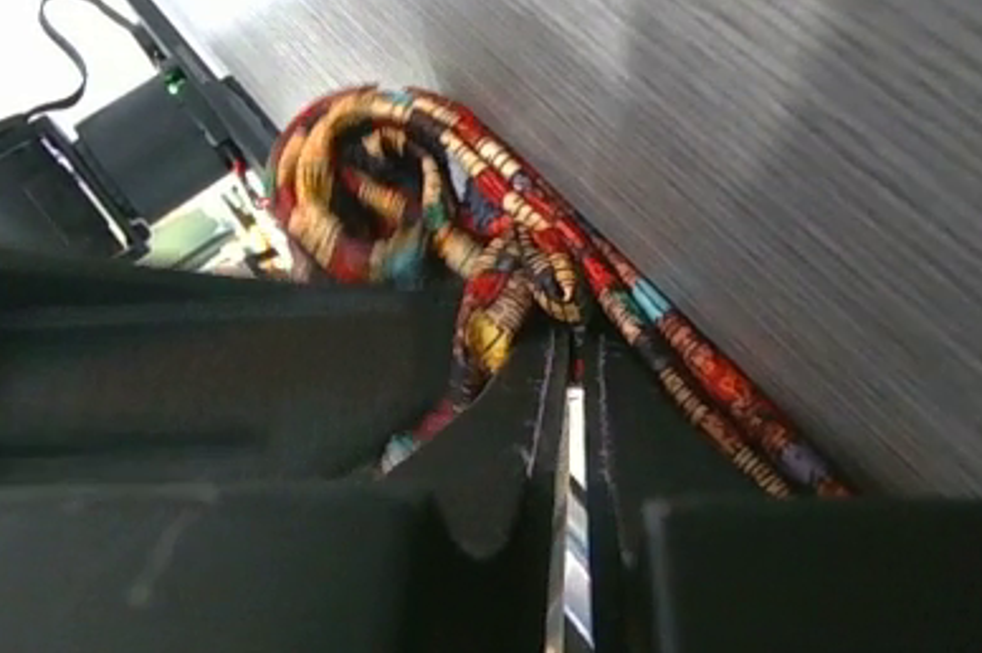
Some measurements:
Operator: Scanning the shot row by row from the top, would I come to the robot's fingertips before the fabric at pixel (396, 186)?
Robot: No.
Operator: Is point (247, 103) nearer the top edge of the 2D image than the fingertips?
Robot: Yes.
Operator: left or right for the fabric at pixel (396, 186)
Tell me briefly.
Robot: Left, that's it.
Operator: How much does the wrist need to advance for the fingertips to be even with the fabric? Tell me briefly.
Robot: Looks like 1.8cm.
